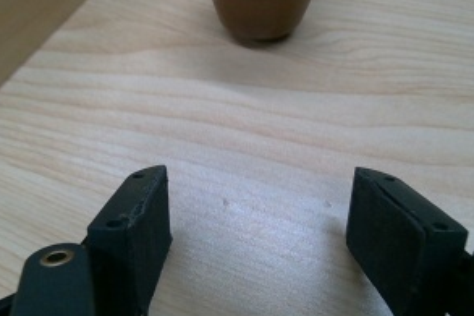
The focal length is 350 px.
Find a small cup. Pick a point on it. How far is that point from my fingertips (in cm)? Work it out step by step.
Where the fingertips would meet: pixel (258, 201), depth ≈ 11.2 cm
Small cup: pixel (261, 10), depth ≈ 13.5 cm
Forward = object depth − fingertip depth = 13.5 − 11.2 = 2.3 cm
Right of the fingertips ≈ 0.3 cm
Down from the fingertips ≈ -7.2 cm
Distance = √(forward² + right² + down²) = √(2.3² + 0.3² + (-7.2)²) = 7.6 cm
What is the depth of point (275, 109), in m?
0.14
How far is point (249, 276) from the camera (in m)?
0.10
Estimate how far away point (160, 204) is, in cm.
8.5
